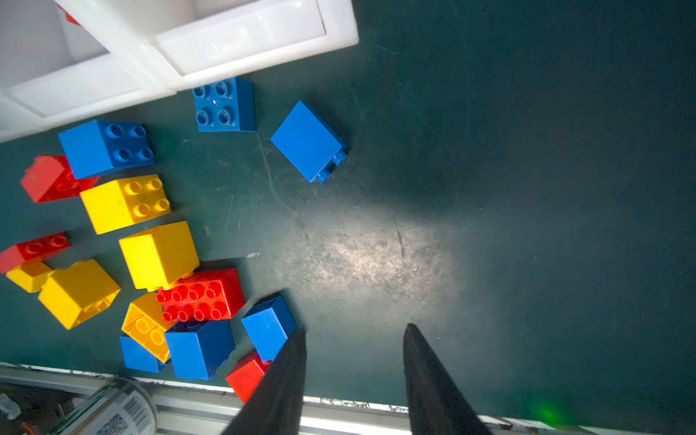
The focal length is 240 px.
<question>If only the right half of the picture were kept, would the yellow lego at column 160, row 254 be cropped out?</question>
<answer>yes</answer>
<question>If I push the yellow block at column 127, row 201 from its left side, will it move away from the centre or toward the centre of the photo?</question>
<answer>toward the centre</answer>
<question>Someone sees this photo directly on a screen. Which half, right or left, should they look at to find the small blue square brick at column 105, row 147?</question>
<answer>left</answer>
